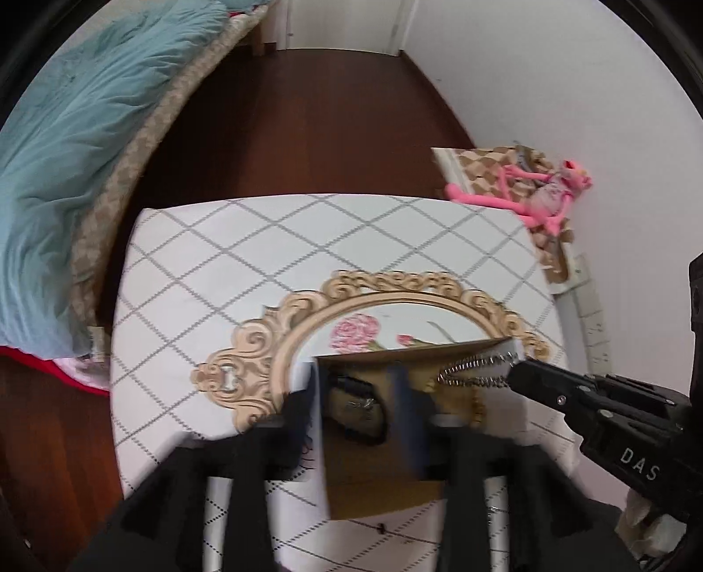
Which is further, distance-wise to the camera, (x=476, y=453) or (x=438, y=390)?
(x=438, y=390)

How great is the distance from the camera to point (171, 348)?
0.22m

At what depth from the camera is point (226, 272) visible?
259 mm

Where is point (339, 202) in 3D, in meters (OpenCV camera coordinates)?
(-0.014, -0.099, 0.311)

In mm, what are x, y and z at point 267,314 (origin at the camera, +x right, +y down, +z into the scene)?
(-80, 26, 249)

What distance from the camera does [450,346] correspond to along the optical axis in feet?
0.63

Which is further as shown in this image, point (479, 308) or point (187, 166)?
point (187, 166)

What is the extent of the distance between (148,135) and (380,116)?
1059mm

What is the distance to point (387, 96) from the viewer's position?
1.22 m

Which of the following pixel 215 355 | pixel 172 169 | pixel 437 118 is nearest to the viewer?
pixel 215 355

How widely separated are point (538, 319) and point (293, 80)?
1.60 metres

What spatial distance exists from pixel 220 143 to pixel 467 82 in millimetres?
1152

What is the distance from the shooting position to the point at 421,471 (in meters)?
0.07

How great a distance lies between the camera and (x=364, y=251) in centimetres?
29.0

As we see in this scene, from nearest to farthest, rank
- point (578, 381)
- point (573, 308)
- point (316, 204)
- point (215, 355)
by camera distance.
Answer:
point (578, 381)
point (215, 355)
point (316, 204)
point (573, 308)

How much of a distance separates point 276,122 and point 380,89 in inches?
26.83

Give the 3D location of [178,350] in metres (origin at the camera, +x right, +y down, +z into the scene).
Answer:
(-0.170, 0.061, 0.220)

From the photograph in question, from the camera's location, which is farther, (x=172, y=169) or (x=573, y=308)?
(x=172, y=169)

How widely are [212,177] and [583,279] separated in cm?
124.8

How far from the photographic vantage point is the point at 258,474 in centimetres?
5.8

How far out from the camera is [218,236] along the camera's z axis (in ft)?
0.90

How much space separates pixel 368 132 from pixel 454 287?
1006 mm

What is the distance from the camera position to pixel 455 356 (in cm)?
24.1
